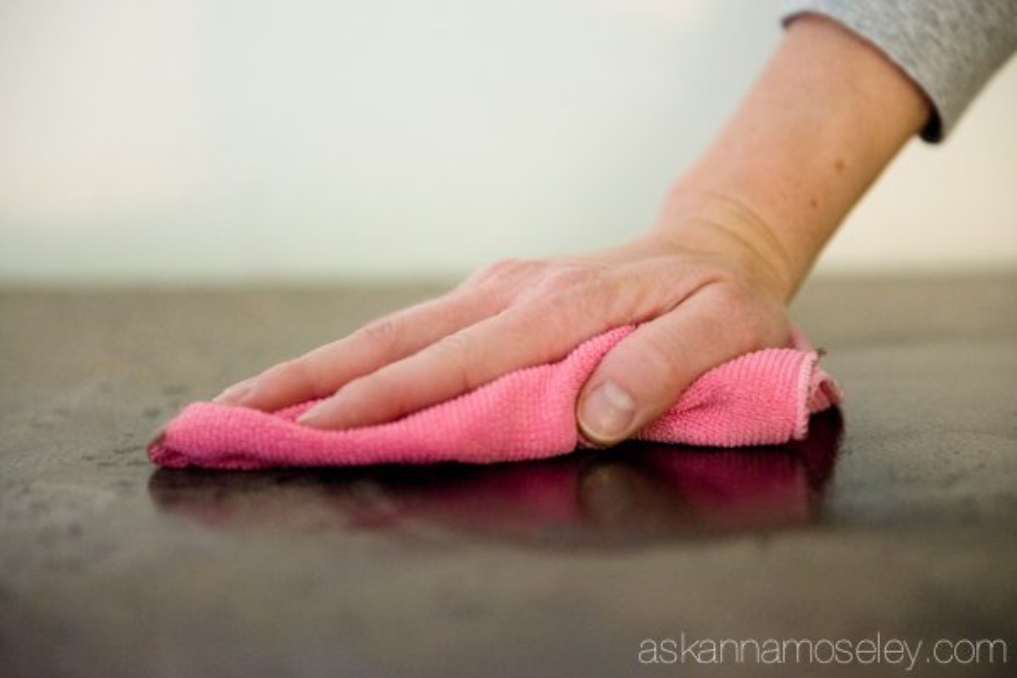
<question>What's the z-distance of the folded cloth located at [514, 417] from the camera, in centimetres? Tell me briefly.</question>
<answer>The folded cloth located at [514, 417] is at a depth of 41.3 centimetres.</answer>
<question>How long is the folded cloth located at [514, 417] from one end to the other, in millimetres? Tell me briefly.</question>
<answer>A ruler laid along the folded cloth located at [514, 417] would read about 200 millimetres.</answer>
